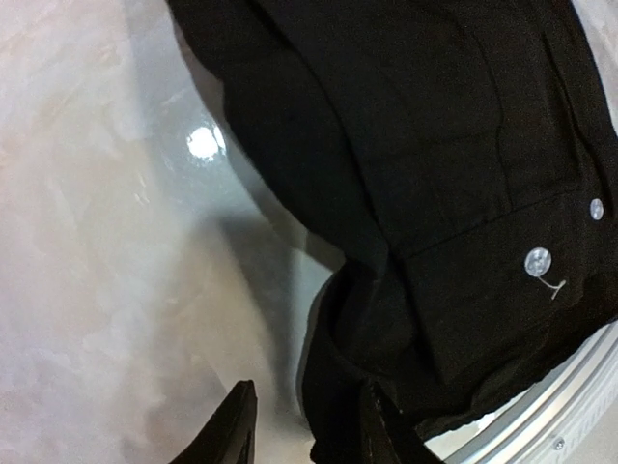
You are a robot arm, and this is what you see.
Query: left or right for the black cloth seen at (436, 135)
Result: right
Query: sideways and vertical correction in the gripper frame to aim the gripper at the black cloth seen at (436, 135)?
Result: right by 4 cm, up by 7 cm
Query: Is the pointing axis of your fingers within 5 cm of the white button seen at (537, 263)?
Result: no
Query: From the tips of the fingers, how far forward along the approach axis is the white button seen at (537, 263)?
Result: about 3 cm
